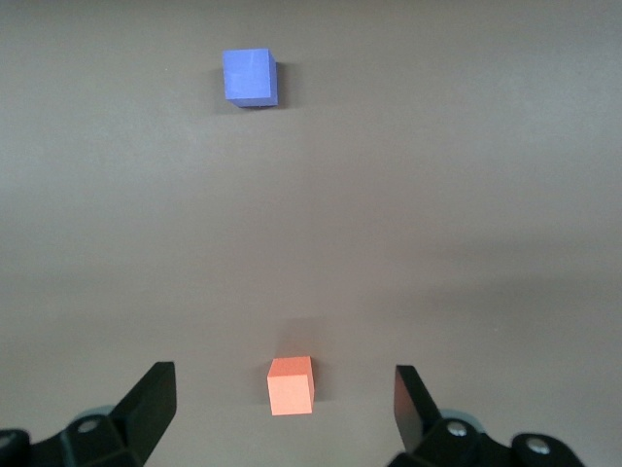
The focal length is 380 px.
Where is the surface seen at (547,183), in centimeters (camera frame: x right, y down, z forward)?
(34.0, -7.5, 54.1)

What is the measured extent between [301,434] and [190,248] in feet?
1.193

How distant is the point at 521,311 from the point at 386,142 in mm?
334

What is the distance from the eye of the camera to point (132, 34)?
53.3 cm

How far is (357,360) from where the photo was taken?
1.985ft

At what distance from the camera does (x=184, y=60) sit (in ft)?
1.760

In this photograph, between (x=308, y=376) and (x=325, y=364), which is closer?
(x=308, y=376)

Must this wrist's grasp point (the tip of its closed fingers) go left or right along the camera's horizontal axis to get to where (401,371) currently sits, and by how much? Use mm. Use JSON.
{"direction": "right", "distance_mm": 45}

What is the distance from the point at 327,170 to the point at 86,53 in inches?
15.28

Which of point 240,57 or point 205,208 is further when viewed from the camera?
point 205,208

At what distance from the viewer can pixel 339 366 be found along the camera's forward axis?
0.608 meters

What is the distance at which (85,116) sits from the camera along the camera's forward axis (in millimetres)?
557

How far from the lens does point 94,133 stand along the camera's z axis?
561 millimetres

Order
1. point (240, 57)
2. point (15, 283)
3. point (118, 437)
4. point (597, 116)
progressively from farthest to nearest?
point (15, 283) → point (597, 116) → point (240, 57) → point (118, 437)

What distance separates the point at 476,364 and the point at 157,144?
0.600 metres

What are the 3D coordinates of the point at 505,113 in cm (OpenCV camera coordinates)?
(27.2, -17.2, 52.7)

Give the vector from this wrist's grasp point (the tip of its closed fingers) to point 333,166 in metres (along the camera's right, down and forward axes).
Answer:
(0.041, -0.160, 0.389)

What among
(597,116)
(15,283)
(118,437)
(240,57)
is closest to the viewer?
(118,437)

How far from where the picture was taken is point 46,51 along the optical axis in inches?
21.39

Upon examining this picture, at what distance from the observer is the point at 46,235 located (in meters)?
0.593

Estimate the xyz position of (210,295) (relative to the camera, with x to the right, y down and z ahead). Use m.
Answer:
(-0.164, 0.096, 0.598)

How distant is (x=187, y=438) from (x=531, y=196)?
68.2 centimetres

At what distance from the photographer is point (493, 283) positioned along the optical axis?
1.875 feet

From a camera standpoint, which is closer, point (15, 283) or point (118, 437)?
point (118, 437)

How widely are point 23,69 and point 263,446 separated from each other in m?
0.702

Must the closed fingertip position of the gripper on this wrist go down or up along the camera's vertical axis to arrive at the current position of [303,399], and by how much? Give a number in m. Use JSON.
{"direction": "down", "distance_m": 0.185}

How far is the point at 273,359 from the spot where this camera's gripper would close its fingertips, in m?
0.473
